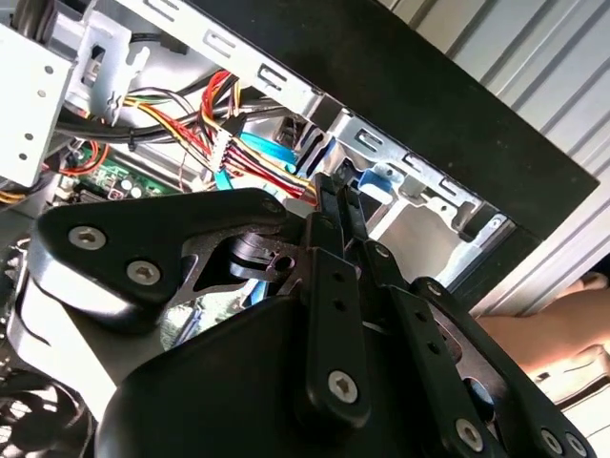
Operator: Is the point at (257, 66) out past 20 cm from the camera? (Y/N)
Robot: N.
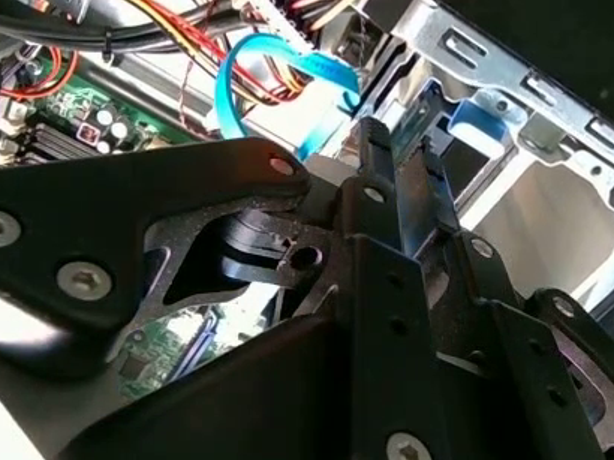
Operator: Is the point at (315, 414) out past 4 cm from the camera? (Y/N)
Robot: Y.
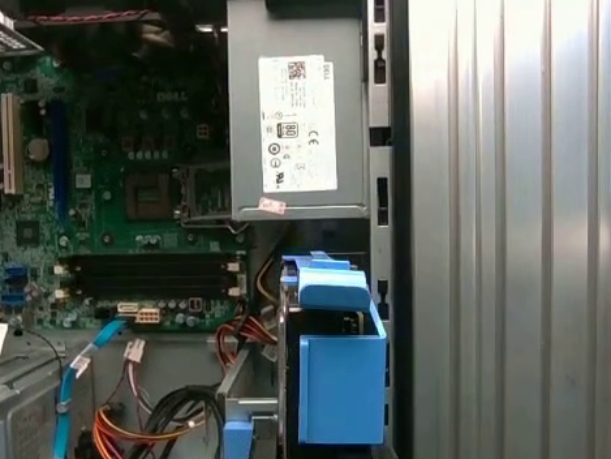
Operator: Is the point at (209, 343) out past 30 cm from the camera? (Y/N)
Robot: Y.
